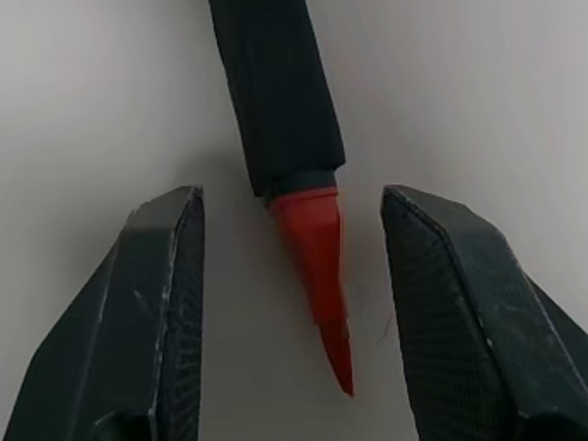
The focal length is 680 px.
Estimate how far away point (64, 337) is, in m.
0.07
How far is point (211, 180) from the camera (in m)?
0.12
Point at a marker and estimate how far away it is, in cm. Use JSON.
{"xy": [291, 137], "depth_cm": 10.6}
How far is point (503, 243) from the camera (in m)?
0.08
